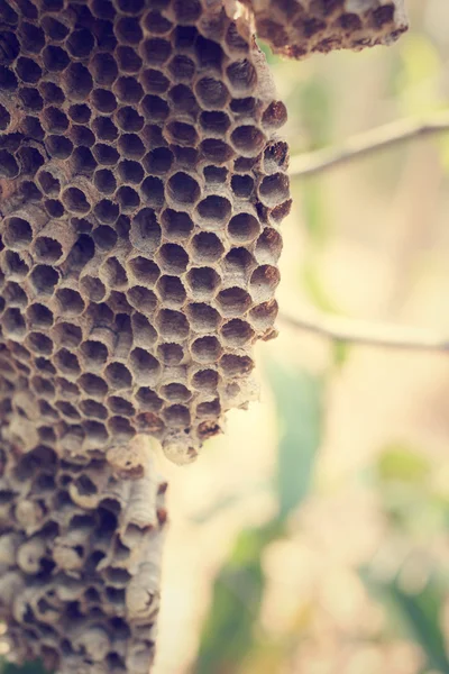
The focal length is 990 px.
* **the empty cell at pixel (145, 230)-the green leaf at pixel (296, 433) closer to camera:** The empty cell
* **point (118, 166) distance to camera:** 18 cm
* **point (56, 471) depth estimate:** 21 cm
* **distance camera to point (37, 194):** 19 cm
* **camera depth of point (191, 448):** 19 cm
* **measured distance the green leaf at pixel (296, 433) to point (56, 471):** 14 cm
